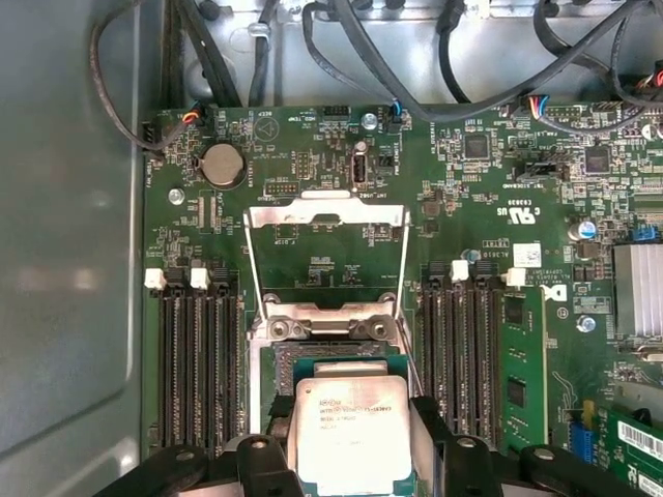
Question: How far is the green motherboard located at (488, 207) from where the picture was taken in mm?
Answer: approx. 197 millimeters

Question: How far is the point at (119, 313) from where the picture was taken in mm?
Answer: approx. 183 millimeters

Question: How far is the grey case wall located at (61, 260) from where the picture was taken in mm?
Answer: approx. 145 millimeters

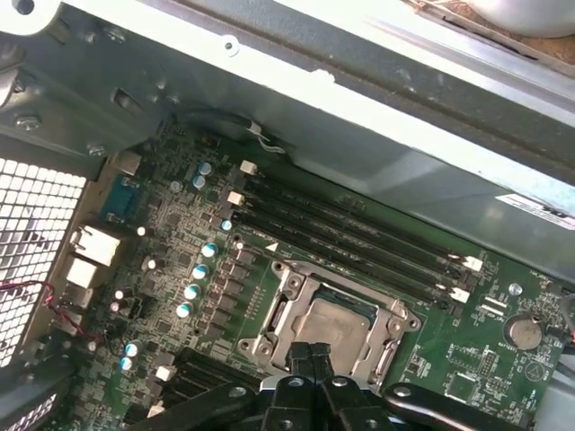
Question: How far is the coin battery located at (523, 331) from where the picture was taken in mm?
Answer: approx. 221 millimeters

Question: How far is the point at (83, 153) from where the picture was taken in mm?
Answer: approx. 163 millimeters

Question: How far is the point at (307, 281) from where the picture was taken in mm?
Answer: approx. 222 millimeters

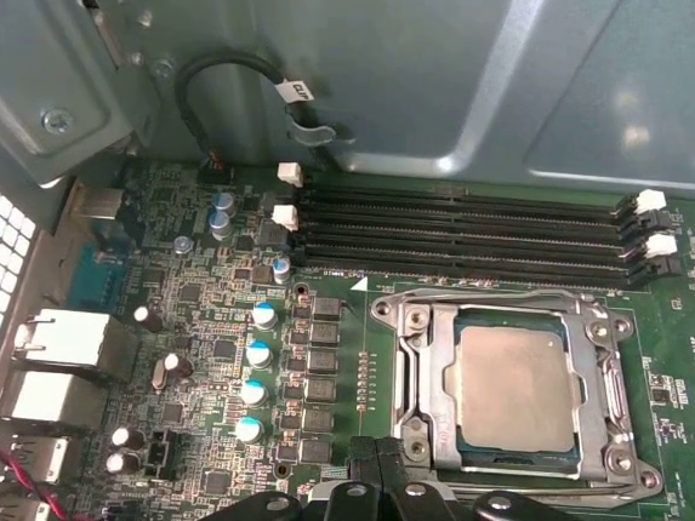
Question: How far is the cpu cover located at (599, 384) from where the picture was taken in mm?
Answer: approx. 171 millimeters

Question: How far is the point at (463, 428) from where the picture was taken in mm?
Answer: approx. 162 millimeters

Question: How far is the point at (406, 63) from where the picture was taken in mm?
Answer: approx. 165 millimeters

